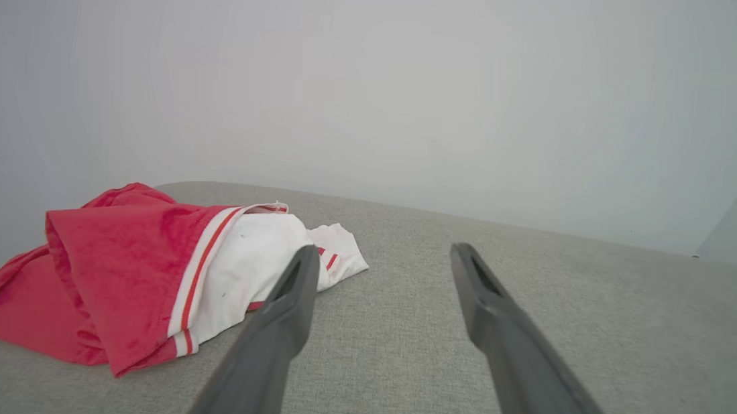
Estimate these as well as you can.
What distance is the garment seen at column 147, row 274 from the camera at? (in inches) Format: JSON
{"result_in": 8.6}
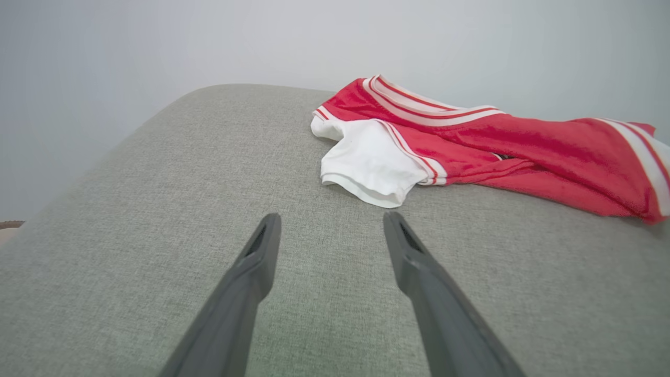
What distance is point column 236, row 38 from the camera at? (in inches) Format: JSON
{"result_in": 18.8}
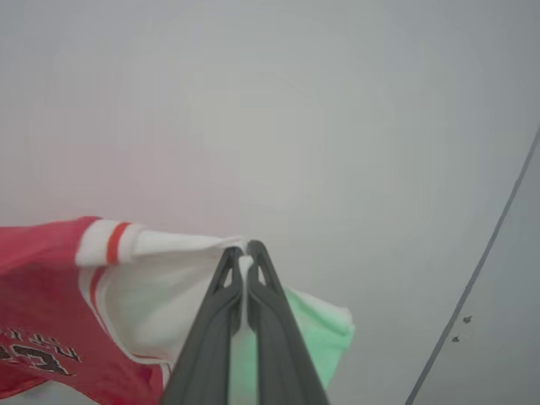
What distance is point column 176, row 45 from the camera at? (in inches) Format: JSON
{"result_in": 9.4}
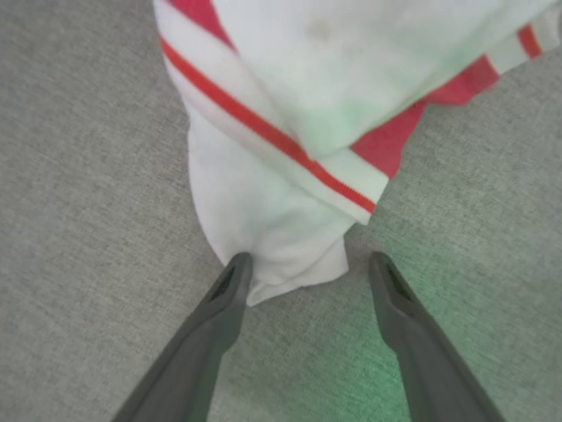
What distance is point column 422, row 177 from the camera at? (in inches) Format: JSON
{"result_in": 3.9}
